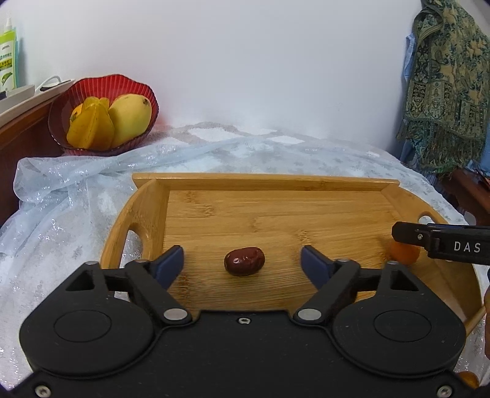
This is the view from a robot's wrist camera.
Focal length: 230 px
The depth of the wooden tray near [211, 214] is 22.5 cm.
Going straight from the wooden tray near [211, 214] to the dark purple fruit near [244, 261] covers 7.4 cm.
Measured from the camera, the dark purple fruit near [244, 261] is 16.6 cm away.
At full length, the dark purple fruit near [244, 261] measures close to 3.2 cm.
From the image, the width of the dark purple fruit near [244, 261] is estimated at 2.1 cm.
